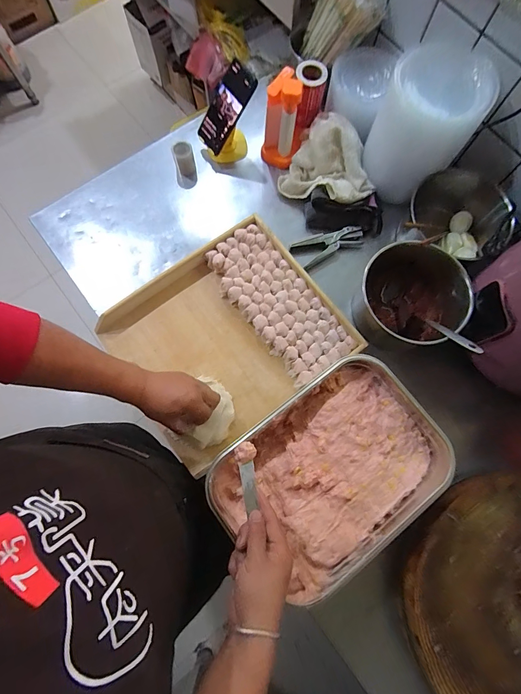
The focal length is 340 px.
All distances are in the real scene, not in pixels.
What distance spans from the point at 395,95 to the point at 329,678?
1.807m

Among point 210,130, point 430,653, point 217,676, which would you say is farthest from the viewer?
point 210,130

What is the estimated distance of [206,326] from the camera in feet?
2.144

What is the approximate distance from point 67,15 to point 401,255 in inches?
94.73

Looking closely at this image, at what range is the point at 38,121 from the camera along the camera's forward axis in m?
1.690

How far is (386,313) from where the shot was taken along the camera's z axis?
2.209 ft

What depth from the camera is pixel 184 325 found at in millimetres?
649

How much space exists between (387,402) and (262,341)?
25.2 cm

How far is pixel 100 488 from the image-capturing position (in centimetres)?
33.3

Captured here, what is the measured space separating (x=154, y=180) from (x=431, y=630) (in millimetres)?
940

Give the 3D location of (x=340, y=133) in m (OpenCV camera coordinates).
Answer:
(0.160, -0.432, 0.678)

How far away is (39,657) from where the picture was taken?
0.673 ft

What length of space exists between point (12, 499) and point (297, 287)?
52.8 cm

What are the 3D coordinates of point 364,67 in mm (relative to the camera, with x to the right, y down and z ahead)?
(215, -576, 692)

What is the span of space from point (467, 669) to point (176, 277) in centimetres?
76.9

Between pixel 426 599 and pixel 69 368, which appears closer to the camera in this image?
pixel 69 368

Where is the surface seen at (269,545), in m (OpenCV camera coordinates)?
(0.012, 0.252, 0.425)

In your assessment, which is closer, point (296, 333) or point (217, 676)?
point (217, 676)

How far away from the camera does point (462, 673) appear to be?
47.3cm

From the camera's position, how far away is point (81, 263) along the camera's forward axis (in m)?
0.706

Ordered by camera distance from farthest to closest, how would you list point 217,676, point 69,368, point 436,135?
point 436,135 → point 69,368 → point 217,676

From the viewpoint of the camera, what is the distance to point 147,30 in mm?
1460

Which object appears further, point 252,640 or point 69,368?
point 69,368
